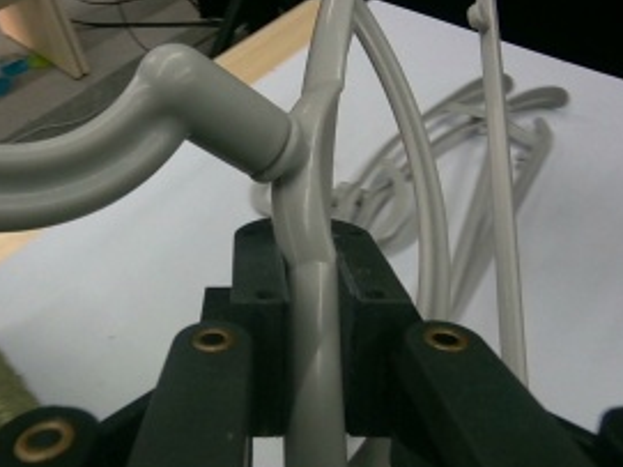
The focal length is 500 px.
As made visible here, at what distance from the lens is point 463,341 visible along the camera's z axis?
0.246 feet

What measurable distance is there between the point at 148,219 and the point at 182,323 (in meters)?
0.113

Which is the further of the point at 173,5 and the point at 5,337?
the point at 173,5

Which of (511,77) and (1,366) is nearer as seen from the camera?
(1,366)

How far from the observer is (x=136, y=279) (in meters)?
0.393

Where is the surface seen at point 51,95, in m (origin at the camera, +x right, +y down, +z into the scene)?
(-0.897, -0.477, 1.616)

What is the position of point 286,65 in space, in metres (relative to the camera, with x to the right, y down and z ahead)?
(-0.030, -0.194, 0.571)

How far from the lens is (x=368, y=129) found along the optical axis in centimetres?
50.0

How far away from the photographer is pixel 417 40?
0.587m

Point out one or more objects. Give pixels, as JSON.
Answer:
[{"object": "hook", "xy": [1, 150]}]

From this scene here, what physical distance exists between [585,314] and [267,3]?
55.77 inches

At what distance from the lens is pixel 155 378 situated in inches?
13.46

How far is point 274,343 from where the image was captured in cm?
7.7

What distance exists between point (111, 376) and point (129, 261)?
10.1 centimetres

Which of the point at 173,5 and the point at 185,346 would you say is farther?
the point at 173,5

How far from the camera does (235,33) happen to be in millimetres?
1579

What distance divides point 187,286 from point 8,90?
168.3 centimetres

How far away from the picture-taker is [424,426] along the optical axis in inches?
2.59
